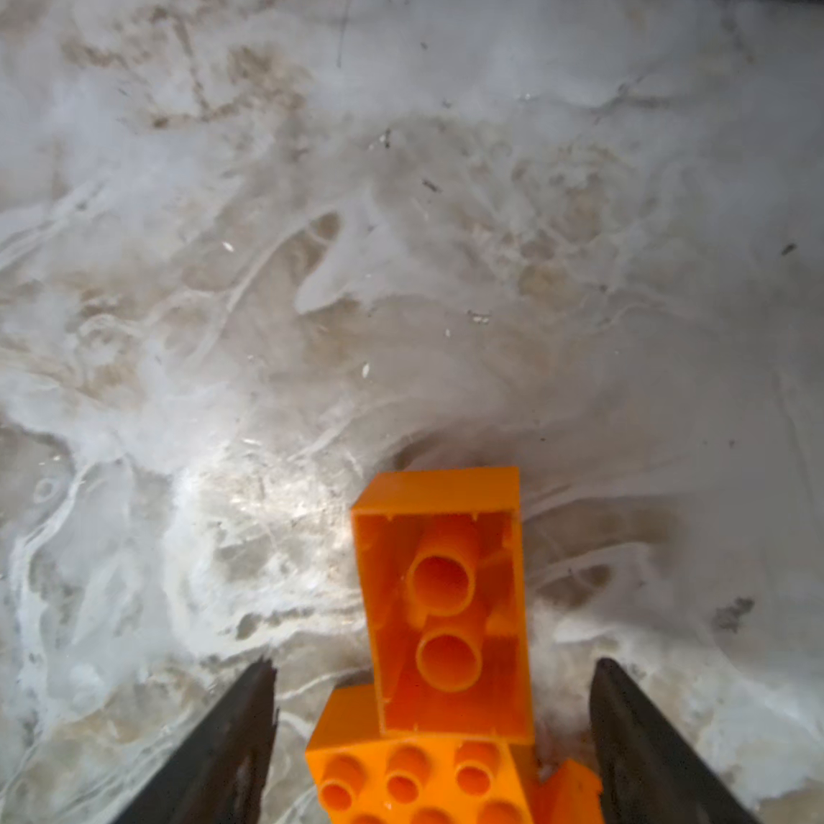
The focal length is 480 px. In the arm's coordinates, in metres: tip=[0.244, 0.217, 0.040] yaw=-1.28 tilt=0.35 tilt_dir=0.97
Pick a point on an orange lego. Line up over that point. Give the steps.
Orange lego: pixel (421, 746)
Going straight down, the gripper lands at: (432, 673)
Offset right in the image: about -0.004 m
Offset up in the image: about -0.020 m
Image right, in the arm's axes = (cos(yaw), sin(yaw)) = (cos(-1.28), sin(-1.28)) = (0.287, -0.958)
Image up, in the arm's axes = (-sin(yaw), cos(yaw)) = (0.958, 0.287)
Move = offset right * image right + offset up * image up = -0.004 * (0.287, -0.958) + (-0.020) * (0.958, 0.287) = (-0.020, -0.002) m
New position = tip + move = (0.244, 0.217) + (-0.020, -0.002) = (0.224, 0.215) m
Length of the move = sqrt((-0.020)^2 + (-0.002)^2) = 0.02010 m
Lined up before moving (within 0.02 m)? 0.02010 >= 0.02, so no
